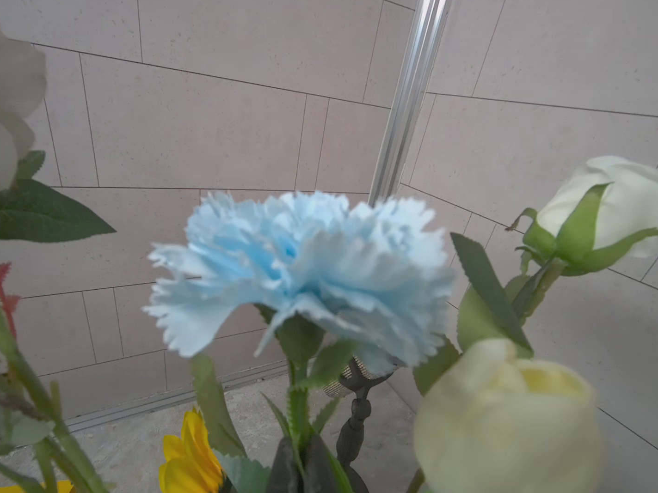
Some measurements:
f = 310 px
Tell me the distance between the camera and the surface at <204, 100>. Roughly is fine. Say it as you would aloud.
sixteen inches

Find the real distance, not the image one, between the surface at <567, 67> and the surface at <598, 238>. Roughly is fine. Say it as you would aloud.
eleven inches

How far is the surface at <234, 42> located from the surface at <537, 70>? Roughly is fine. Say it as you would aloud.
fourteen inches

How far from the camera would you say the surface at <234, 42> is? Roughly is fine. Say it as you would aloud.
fifteen inches

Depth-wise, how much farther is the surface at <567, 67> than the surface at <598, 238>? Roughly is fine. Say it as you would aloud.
eight inches

